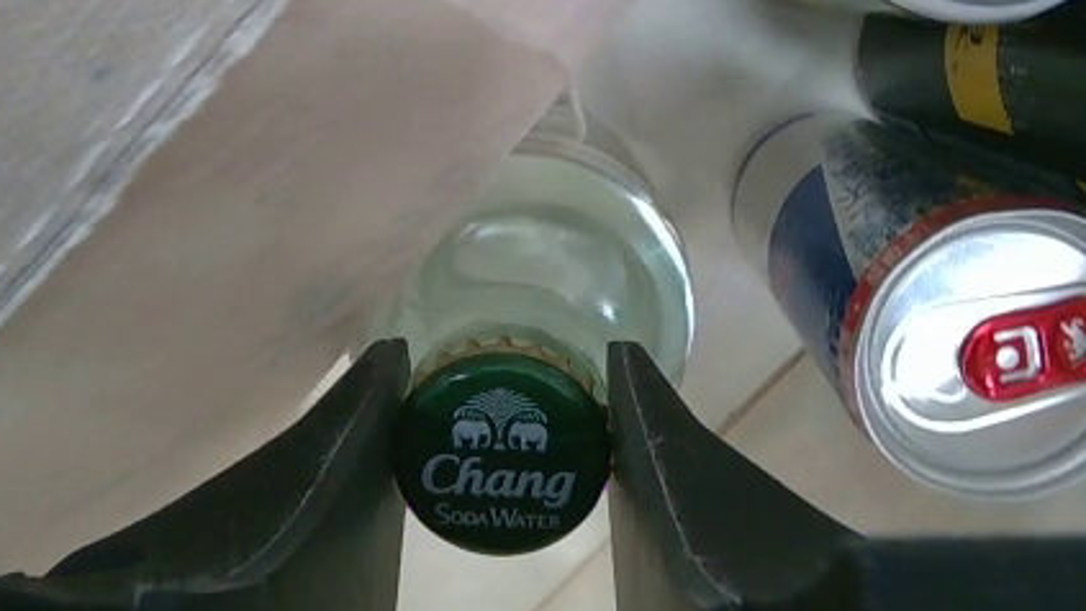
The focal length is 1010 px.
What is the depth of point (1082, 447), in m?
0.169
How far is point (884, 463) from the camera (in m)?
0.245
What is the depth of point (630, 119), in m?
0.289
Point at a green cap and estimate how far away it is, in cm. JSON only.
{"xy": [504, 440], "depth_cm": 11.4}
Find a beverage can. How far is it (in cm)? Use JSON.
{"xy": [984, 327], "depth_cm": 16.4}
